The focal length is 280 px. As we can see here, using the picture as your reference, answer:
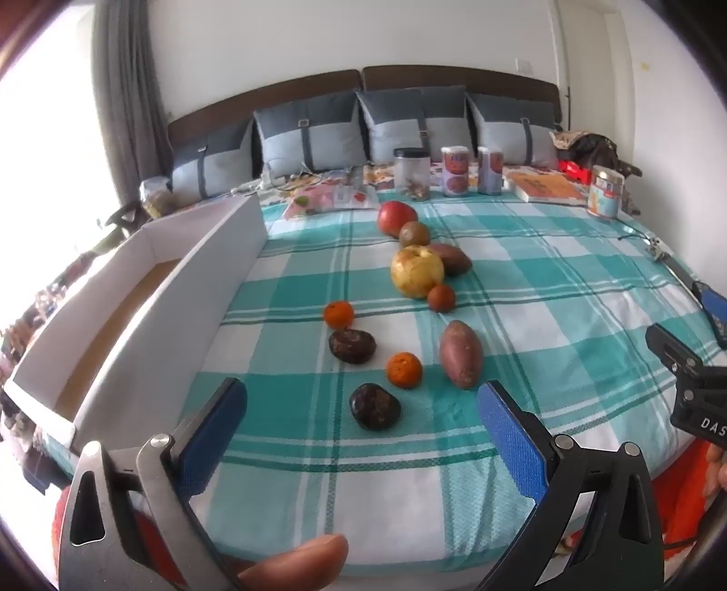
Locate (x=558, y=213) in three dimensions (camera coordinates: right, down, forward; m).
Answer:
(0.460, -0.201, 0.510)

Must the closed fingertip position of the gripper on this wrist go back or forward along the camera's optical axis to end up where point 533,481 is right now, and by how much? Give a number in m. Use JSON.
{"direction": "back", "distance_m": 0.074}

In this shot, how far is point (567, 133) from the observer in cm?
108.2

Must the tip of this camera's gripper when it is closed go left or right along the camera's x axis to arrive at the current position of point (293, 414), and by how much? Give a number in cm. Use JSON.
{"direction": "left", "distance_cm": 5.9}

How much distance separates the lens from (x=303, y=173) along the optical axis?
131.3 cm

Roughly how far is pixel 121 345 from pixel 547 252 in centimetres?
56.5

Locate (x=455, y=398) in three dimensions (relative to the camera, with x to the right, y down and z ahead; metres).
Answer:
(0.082, 0.084, 0.220)

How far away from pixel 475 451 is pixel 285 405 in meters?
0.168

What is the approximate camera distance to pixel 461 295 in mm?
329

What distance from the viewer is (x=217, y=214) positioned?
0.479 m

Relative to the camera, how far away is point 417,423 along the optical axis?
0.686 feet

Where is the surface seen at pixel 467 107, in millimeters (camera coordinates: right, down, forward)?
(595, -1065, 1205)

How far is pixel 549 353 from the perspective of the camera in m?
0.238

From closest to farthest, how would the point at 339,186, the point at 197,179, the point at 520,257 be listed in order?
the point at 520,257
the point at 339,186
the point at 197,179

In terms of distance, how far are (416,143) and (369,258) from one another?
1135 mm

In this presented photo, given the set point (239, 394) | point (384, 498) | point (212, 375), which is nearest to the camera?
point (239, 394)

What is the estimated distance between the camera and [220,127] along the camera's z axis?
1302 mm

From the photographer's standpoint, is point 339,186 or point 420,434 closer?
point 420,434

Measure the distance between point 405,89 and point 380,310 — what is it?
4.673ft

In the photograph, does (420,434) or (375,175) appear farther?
(375,175)

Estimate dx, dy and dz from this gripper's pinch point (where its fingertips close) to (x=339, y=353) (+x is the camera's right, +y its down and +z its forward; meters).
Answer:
(-0.019, 0.014, 0.127)

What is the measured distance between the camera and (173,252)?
20.44 inches

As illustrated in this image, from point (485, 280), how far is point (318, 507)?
322 millimetres

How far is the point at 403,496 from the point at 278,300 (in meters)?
0.282

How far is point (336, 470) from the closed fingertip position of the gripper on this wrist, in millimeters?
111

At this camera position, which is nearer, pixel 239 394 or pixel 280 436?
pixel 239 394

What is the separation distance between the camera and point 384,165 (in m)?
1.283
